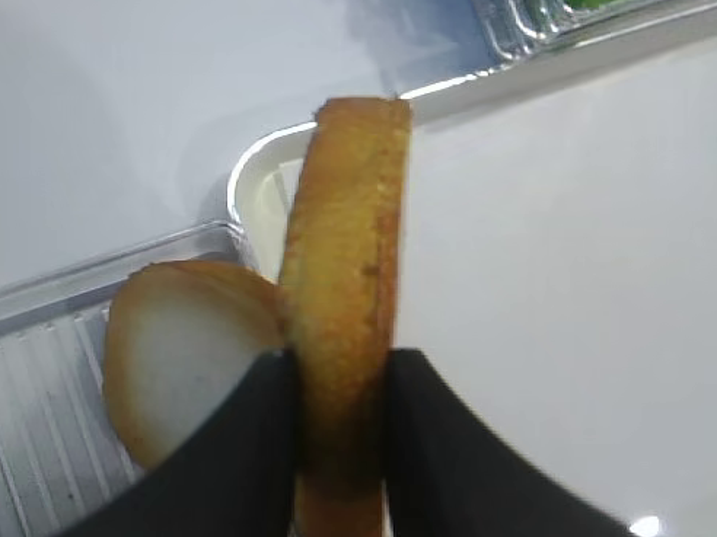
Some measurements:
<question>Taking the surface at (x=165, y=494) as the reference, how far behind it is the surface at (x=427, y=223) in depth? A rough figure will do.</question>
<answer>25 centimeters</answer>
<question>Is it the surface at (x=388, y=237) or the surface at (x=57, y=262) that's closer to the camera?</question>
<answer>the surface at (x=388, y=237)</answer>
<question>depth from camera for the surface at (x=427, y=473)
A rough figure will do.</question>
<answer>8 centimeters</answer>
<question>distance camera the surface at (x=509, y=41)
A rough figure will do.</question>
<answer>30 centimeters</answer>
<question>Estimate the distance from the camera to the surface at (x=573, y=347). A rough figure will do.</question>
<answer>34 centimeters</answer>
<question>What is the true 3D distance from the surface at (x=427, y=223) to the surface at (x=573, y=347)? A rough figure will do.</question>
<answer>9 centimeters</answer>
